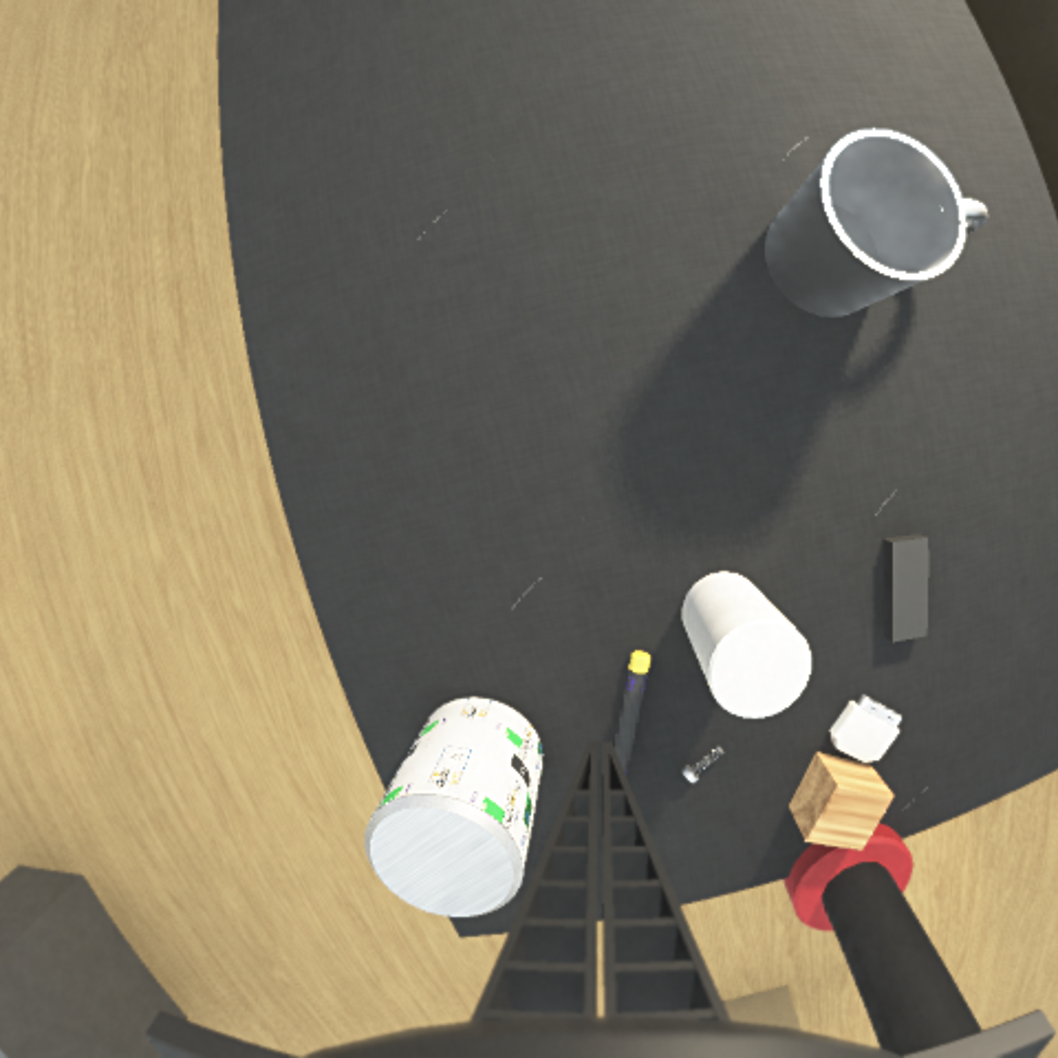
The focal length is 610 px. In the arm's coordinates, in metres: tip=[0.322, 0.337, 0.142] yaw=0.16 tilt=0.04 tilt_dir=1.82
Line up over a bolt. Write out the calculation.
Bolt: pixel (702, 765)
Going straight down, the gripper lands at: (601, 582)
Gap right in the picture ≈ 0.060 m
Gap up in the picture ≈ -0.110 m
Picture right, in the arm's axes = (cos(yaw), sin(yaw)) = (cos(0.16), sin(0.16)) = (0.987, 0.159)
Picture up, in the arm's axes = (-sin(yaw), cos(yaw)) = (-0.159, 0.987)
Move = gap right × picture right + gap up × picture up = 0.060 × (0.987, 0.159) + (-0.110) × (-0.159, 0.987) = (0.077, -0.099) m
Target = tip + move = (0.322, 0.337) + (0.077, -0.099) = (0.399, 0.238) m
Length of the move = √(0.077² + (-0.099)²) = 0.125 m
Lined up already (within 0.02 m)? 0.125 ≥ 0.02, so no
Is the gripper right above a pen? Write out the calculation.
Pen: pixel (631, 706)
Going straight down, the gripper lands at: (601, 582)
Gap right in the picture ≈ 0.017 m
Gap up in the picture ≈ -0.069 m
Picture right, in the arm's axes = (cos(yaw), sin(yaw)) = (cos(0.16), sin(0.16)) = (0.987, 0.159)
Picture up, in the arm's axes = (-sin(yaw), cos(yaw)) = (-0.159, 0.987)
Move = gap right × picture right + gap up × picture up = 0.017 × (0.987, 0.159) + (-0.069) × (-0.159, 0.987) = (0.028, -0.065) m
Target = tip + move = (0.322, 0.337) + (0.028, -0.065) = (0.350, 0.272) m
Length of the move = √(0.028² + (-0.065)²) = 0.071 m
Lined up (within 0.02 m)? 0.071 ≥ 0.02, so no
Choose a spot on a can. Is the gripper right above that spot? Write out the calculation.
Can: pixel (459, 810)
Going straight down, the gripper lands at: (601, 582)
Gap right in the picture ≈ -0.058 m
Gap up in the picture ≈ -0.073 m
Picture right, in the arm's axes = (cos(yaw), sin(yaw)) = (cos(0.16), sin(0.16)) = (0.987, 0.159)
Picture up, in the arm's axes = (-sin(yaw), cos(yaw)) = (-0.159, 0.987)
Move = gap right × picture right + gap up × picture up = -0.058 × (0.987, 0.159) + (-0.073) × (-0.159, 0.987) = (-0.046, -0.081) m
Target = tip + move = (0.322, 0.337) + (-0.046, -0.081) = (0.276, 0.256) m
Length of the move = √((-0.046)² + (-0.081)²) = 0.093 m
Lined up (within 0.02 m)? 0.093 ≥ 0.02, so no
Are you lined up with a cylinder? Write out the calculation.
Cylinder: pixel (746, 646)
Going straight down, the gripper lands at: (601, 582)
Gap right in the picture ≈ 0.059 m
Gap up in the picture ≈ -0.005 m
Picture right, in the arm's axes = (cos(yaw), sin(yaw)) = (cos(0.16), sin(0.16)) = (0.987, 0.159)
Picture up, in the arm's axes = (-sin(yaw), cos(yaw)) = (-0.159, 0.987)
Move = gap right × picture right + gap up × picture up = 0.059 × (0.987, 0.159) + (-0.005) × (-0.159, 0.987) = (0.059, 0.004) m
Target = tip + move = (0.322, 0.337) + (0.059, 0.004) = (0.381, 0.341) m
Length of the move = √(0.059² + 0.004²) = 0.059 m
Lined up (within 0.02 m)? 0.059 ≥ 0.02, so no
